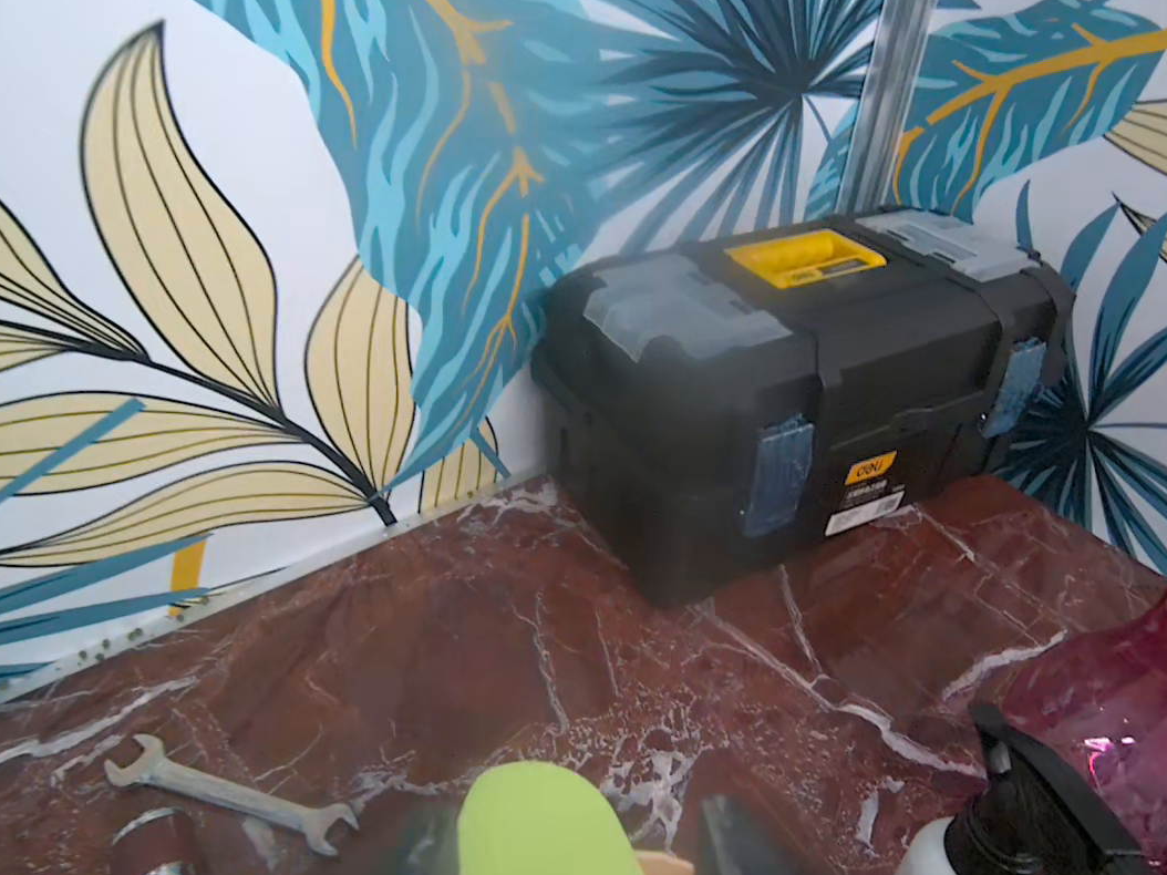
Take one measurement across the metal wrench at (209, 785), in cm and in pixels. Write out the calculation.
Physical span ≈ 12.2 cm
Edges: (134, 761), (333, 827)
Span in pixels = √((333 - 134)² + (827 - 761)²) = 210 px
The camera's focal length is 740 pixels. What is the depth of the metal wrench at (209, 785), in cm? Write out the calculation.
Depth = focal length × physical span / span in pixels = 740 × 12.2 / 210 = 43.0 cm
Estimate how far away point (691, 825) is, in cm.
41.5
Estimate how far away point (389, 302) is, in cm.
53.2
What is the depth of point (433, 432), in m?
0.606
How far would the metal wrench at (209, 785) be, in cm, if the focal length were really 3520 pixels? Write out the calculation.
Depth = focal length × physical span / span in pixels = 3520 × 12.2 / 210 = 204.5 cm
